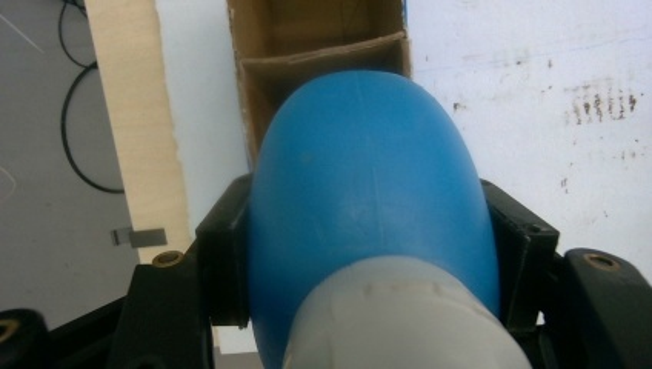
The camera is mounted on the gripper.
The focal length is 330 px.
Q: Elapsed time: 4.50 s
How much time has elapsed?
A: The elapsed time is 4.50 s.
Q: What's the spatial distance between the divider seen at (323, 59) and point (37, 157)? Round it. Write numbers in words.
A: one hundred thirty-nine centimetres
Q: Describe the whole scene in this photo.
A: A gripper with black jaws holds a smooth, rounded object close to the camera, above a pale work surface. Behind it is an open cardboard box with separate compartments. To the left are a strip of light wood and a grey floor with a dark cable on it.
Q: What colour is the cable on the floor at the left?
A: The cable is black.
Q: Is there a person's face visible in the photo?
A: No, there isn't.
